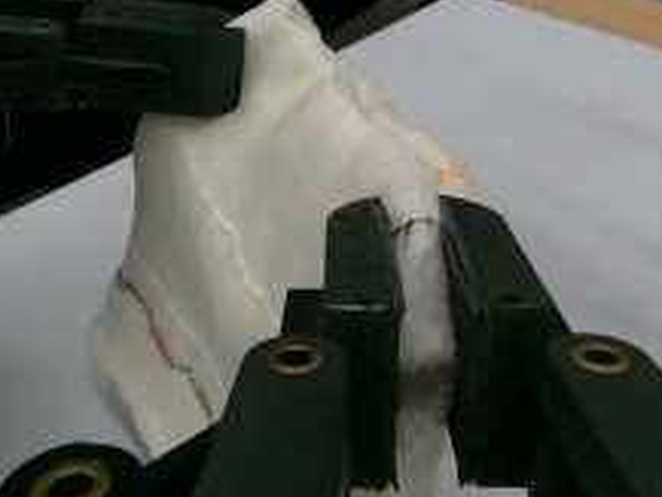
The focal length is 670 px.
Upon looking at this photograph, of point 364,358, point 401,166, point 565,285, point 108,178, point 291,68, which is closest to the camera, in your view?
point 364,358

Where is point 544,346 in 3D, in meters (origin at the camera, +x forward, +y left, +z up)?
(0.076, -0.025, -0.011)

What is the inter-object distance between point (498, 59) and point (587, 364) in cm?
34.8

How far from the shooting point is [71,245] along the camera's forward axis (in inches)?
12.64

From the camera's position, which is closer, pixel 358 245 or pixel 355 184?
pixel 358 245

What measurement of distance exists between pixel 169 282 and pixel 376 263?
118 millimetres

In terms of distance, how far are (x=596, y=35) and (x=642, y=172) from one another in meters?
0.137

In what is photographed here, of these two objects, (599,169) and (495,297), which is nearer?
(495,297)

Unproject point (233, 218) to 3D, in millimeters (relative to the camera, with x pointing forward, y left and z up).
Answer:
(169, 24, 8)

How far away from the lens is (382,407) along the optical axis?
0.078m

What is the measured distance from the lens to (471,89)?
1.200ft

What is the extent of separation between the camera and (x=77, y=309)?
28.5cm

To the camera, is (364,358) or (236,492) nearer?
(236,492)

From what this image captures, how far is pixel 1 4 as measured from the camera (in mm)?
170

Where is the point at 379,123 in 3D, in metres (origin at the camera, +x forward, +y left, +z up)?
(0.143, -0.011, 0.027)

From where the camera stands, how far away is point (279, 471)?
55 millimetres

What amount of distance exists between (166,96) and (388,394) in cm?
11.6

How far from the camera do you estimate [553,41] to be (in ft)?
1.280

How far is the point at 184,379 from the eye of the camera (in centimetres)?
19.6

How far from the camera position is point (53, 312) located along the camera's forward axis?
0.942 feet

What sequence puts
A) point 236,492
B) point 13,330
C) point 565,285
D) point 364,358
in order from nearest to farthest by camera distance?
point 236,492
point 364,358
point 565,285
point 13,330

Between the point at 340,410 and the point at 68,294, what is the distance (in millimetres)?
260
